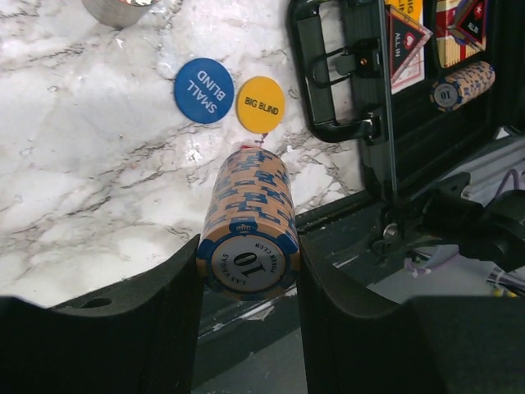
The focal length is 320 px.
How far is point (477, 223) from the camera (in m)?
0.38
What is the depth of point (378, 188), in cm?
35.3
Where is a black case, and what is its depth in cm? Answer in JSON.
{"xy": [413, 143], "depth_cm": 39.8}
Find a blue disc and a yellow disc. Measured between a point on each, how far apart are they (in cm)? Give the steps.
Blue disc: pixel (203, 90), depth: about 24.7 cm
Yellow disc: pixel (261, 98), depth: about 27.6 cm
Gap in the image plane: about 4.5 cm
Depth gap = 27.6 - 24.7 = 2.9 cm
Total distance = sqrt(gap in the image plane^2 + depth gap^2) = sqrt(4.5^2 + 2.9^2) = 5.4 cm
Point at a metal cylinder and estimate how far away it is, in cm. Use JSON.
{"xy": [119, 14], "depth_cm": 18.1}
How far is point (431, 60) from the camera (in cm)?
35.7
